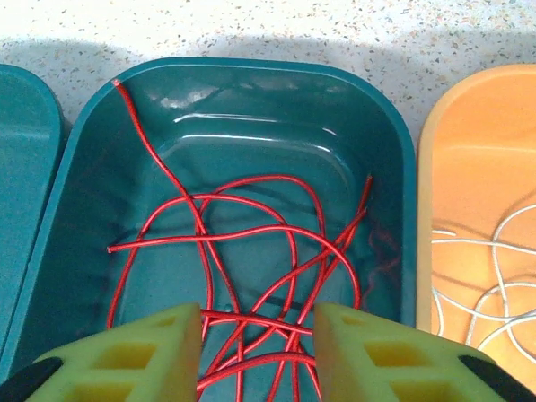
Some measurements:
in this photo, which way does the orange bin at (478, 141) have to slide to end up at the teal bin at (224, 119): right or left? Format: JSON

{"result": "left"}

Which vertical direction in the image takes the gripper toward the teal bin at (224, 119), down or up? Format: JSON

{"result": "up"}

If the gripper moves 7 cm straight forward, do its fingertips overshoot the position level with the orange bin at (478, 141)? Format: JSON

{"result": false}

Is it true that advancing the gripper 7 cm would make its fingertips undershoot the teal bin at (224, 119)? Format: JSON

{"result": true}

